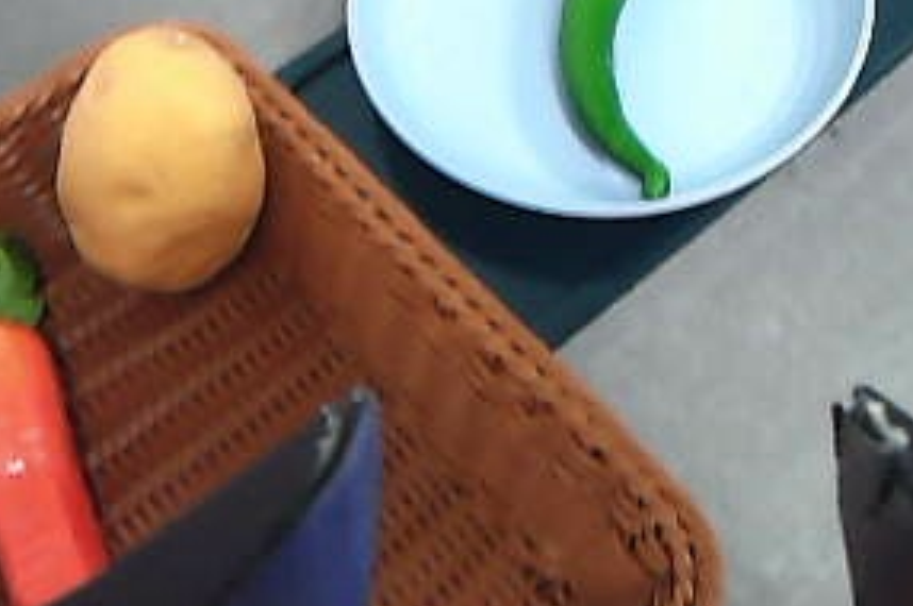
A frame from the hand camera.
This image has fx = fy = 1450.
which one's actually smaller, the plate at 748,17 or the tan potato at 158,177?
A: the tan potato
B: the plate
A
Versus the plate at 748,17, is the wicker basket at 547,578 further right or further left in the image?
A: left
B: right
A
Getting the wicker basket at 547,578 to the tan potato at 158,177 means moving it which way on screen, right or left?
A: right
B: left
B
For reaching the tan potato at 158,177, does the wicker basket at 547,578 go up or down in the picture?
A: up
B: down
A
